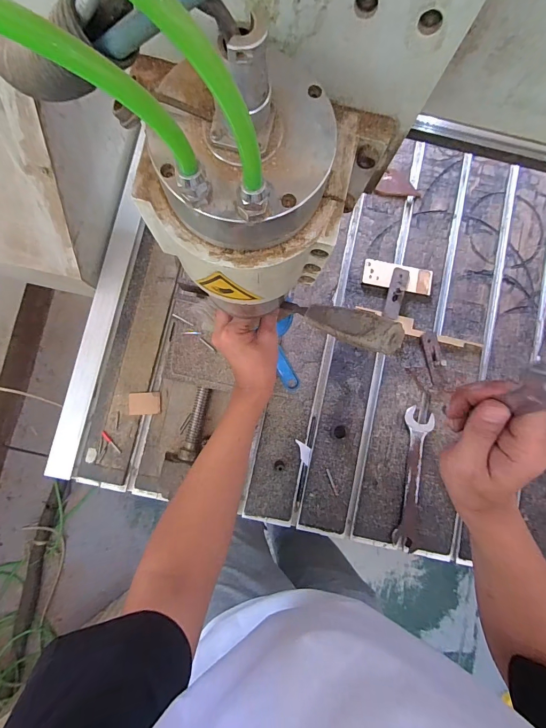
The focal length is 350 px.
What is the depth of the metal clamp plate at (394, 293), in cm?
65.8
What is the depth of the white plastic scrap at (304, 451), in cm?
64.1
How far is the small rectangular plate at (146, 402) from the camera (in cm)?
62.7
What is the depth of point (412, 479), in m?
0.63
